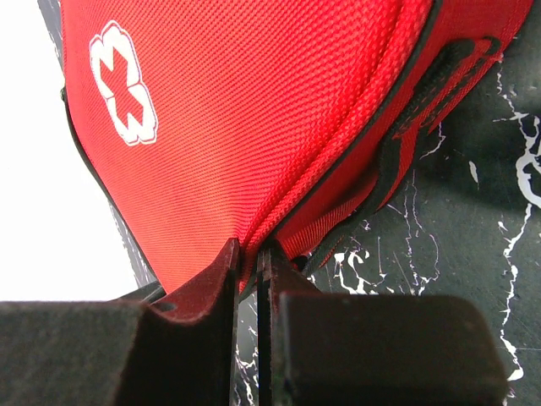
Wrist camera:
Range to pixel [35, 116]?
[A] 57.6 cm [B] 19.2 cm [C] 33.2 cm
A
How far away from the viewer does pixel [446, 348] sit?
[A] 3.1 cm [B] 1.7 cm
A
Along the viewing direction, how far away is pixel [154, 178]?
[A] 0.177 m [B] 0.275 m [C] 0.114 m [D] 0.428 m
A
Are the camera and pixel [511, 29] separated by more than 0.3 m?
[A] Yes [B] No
B
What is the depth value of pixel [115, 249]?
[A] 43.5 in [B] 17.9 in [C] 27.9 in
C
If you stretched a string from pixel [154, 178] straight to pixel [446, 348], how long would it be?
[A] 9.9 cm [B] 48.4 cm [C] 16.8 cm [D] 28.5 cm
C
